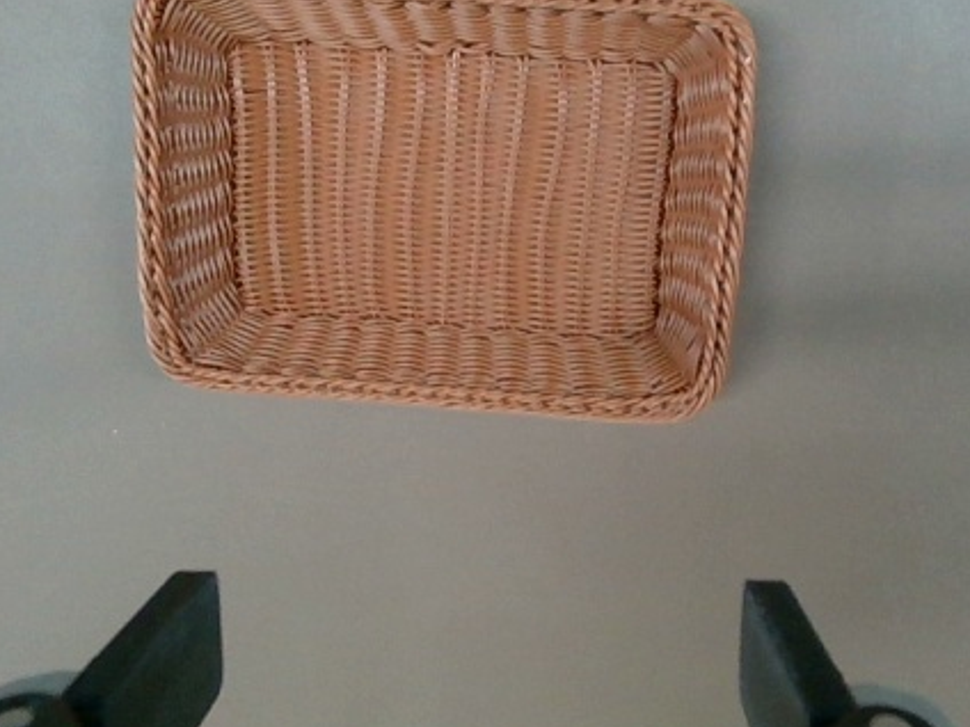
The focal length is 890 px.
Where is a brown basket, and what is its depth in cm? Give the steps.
Pixel: (447, 190)
Opposite edges: (139, 169), (741, 211)
Apparent size = √((741 − 139)² + (211 − 169)²) = 603 px
Actual size ≈ 34.3 cm
Distance from the camera = focal length × actual size / apparent size = 890 × 34.3 / 603 = 50.6 cm
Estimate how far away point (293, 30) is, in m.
0.527
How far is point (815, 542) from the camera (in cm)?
61.1
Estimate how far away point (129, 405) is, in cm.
59.8
